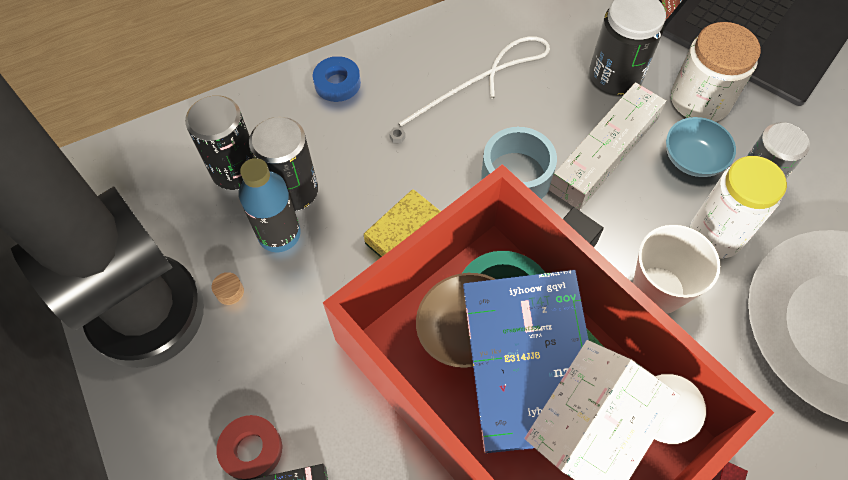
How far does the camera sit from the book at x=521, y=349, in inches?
29.8

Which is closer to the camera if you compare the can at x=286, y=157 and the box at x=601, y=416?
box

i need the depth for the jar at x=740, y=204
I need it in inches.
32.1

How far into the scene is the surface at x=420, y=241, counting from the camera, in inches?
31.6

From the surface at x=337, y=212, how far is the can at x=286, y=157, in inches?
5.1

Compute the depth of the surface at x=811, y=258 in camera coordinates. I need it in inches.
35.7

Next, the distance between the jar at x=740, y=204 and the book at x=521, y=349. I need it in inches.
11.8

